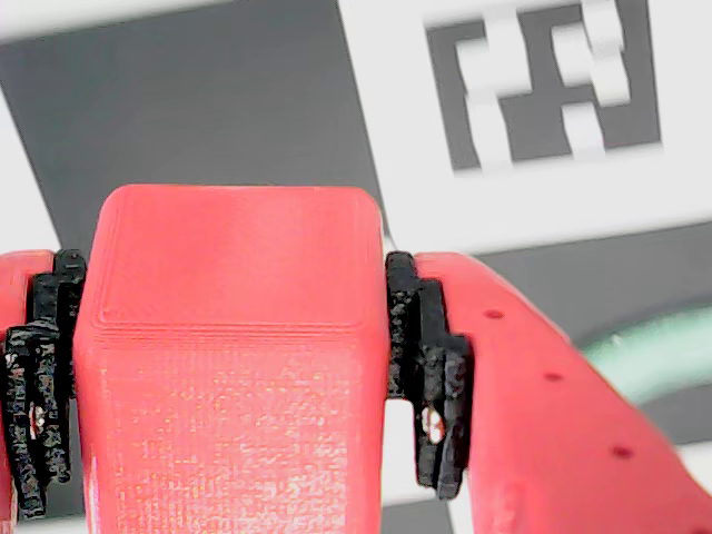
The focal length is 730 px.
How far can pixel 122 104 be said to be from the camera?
23.5 centimetres

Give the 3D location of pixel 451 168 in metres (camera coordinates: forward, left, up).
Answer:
(0.245, -0.024, 0.032)

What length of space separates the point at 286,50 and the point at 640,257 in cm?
14.1

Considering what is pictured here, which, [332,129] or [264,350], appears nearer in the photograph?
[264,350]

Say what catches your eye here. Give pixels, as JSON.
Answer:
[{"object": "red cube", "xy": [228, 367]}]

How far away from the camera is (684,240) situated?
9.93 inches

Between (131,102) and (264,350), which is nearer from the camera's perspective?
(264,350)

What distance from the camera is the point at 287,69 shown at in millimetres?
232

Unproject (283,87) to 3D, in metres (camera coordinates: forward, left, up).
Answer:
(0.234, 0.032, 0.057)

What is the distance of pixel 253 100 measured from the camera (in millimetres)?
236

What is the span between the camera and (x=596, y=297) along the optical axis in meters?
0.262

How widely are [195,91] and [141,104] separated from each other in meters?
0.018

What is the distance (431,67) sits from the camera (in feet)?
0.762

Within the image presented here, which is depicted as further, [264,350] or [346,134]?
[346,134]

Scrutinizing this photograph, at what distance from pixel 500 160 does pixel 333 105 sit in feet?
0.191

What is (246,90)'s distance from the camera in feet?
0.769

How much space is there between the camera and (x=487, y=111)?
237mm

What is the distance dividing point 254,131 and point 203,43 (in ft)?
0.106
